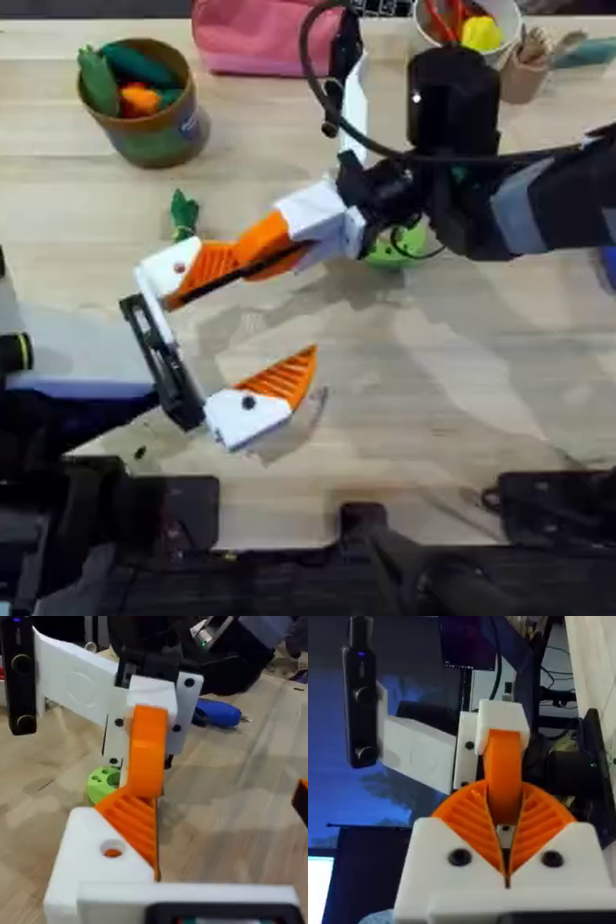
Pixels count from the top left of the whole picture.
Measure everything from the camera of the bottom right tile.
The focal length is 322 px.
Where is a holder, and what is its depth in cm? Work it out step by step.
Pixel: (499, 716)
Edge pixels: (476, 727), (528, 727)
Span in the image = 528 - 476 = 52 px
True span ≈ 3.3 cm
Distance from the camera = focal length * true span / span in the image = 322 * 3.3 / 52 = 20.4 cm
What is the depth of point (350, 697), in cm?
31.0
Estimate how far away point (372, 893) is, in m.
1.80
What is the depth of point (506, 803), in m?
0.18
